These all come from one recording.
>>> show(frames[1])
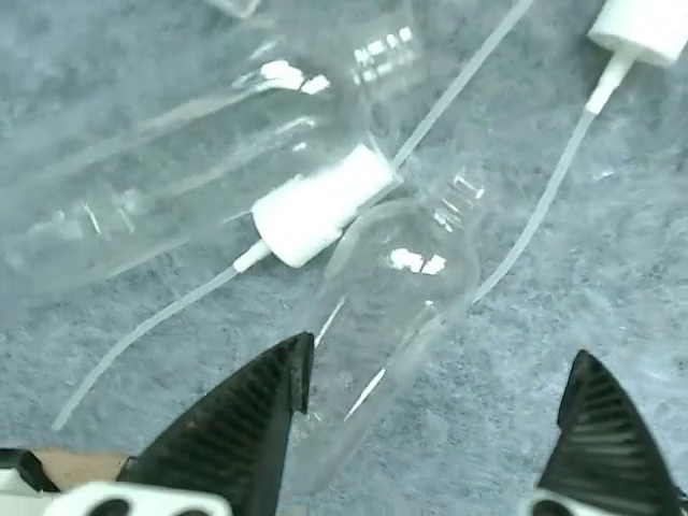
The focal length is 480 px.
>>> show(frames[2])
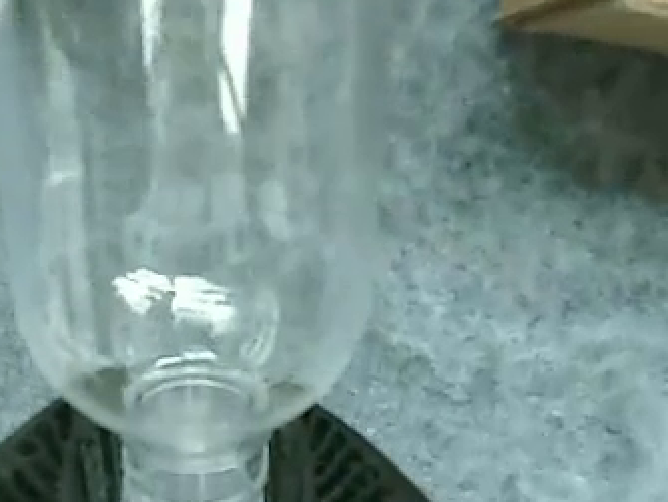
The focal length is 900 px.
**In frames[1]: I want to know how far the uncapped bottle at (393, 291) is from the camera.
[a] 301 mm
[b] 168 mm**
b

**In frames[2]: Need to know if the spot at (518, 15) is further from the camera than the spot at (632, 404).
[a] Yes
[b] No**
b

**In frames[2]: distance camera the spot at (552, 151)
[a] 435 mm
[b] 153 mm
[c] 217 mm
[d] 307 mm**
b

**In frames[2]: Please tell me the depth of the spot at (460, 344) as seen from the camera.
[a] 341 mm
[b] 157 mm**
b

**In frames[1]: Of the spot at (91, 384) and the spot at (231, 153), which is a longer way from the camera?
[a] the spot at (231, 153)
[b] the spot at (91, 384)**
b

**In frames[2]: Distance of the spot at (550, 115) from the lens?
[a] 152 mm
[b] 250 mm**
a

